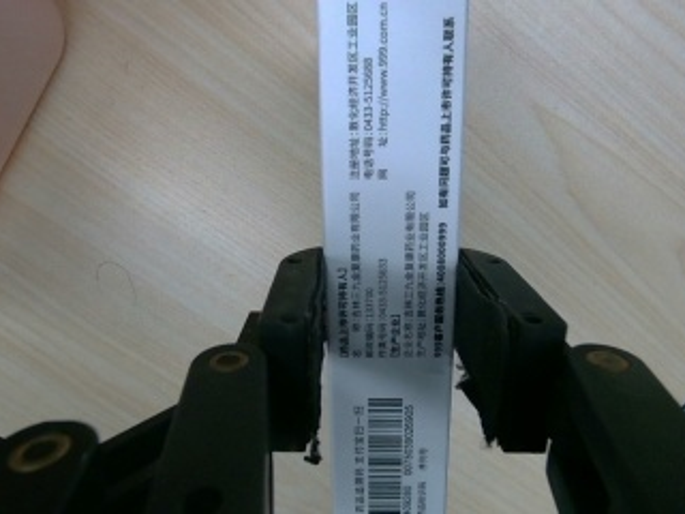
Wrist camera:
- Give me the range from the camera to pixel (x=399, y=39).
- 7.4 cm
- Camera distance of pixel (x=653, y=174)?
- 18.5 cm
- Is pixel (x=638, y=133) nearer the camera than pixel (x=484, y=318), or is it the reverse?
- Pixel (x=484, y=318)
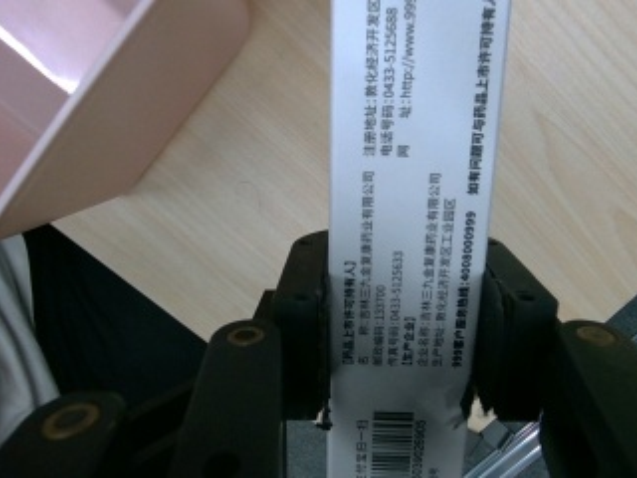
- Give me the range from the camera to pixel (x=297, y=198).
- 27.8 cm
- Camera distance of pixel (x=235, y=166)?
- 27.5 cm
- Is pixel (x=399, y=297) nearer the camera than pixel (x=130, y=82), or is it the reverse?
- Pixel (x=399, y=297)
